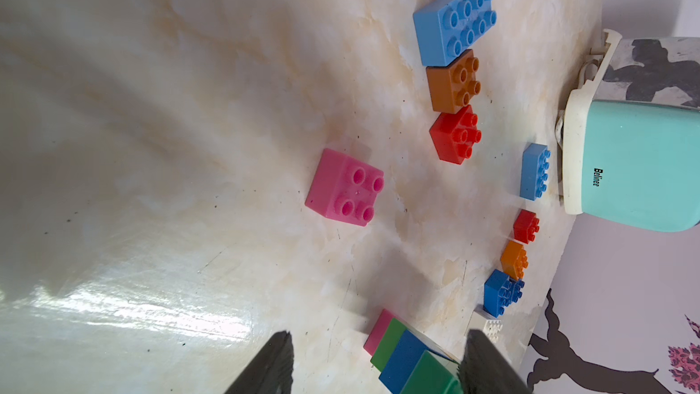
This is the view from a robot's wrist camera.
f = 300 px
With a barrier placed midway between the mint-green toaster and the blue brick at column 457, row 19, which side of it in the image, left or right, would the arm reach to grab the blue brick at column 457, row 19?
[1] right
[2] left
[2]
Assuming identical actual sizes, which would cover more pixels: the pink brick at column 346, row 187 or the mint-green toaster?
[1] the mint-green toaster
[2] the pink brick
[2]
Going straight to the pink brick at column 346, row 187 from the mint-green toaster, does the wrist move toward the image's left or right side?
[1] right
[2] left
[2]
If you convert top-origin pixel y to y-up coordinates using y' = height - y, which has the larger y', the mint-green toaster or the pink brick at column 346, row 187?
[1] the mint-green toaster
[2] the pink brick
[1]
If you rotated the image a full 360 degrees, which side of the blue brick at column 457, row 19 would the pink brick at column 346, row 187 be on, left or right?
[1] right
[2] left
[2]
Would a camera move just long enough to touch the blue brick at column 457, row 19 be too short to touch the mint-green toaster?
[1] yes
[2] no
[1]
